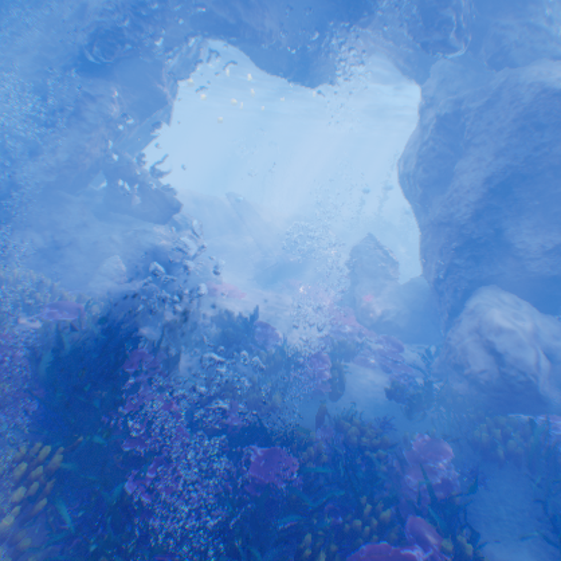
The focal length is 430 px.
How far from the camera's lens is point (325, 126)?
56737 millimetres

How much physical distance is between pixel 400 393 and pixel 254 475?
6103mm

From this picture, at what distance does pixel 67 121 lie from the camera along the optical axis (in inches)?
548

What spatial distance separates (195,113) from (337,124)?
2643 cm

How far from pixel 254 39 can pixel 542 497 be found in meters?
14.7

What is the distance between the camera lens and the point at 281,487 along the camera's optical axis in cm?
746

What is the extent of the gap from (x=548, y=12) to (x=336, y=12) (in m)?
6.28

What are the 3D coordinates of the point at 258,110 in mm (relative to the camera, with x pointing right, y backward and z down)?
(-2689, -51905, -21142)

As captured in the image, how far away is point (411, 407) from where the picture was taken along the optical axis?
11.6 metres

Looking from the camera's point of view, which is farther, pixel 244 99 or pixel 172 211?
pixel 244 99

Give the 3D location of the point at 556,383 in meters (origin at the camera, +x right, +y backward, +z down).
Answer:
(6.96, -10.80, 2.55)

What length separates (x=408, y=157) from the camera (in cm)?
1647

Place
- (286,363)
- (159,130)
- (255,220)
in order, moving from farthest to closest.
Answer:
(255,220)
(159,130)
(286,363)

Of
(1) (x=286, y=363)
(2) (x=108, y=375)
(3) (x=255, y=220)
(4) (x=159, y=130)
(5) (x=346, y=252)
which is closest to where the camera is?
(2) (x=108, y=375)

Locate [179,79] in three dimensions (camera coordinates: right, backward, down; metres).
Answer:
(-4.20, -17.50, -8.41)

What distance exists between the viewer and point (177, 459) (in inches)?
270

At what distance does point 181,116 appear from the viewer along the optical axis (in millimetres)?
75130

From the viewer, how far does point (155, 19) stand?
42.2ft

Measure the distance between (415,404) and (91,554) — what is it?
8.36 meters

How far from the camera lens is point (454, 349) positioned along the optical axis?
39.9 feet

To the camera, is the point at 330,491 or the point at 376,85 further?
the point at 376,85

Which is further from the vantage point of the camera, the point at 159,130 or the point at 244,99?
the point at 244,99

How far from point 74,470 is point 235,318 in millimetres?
9856
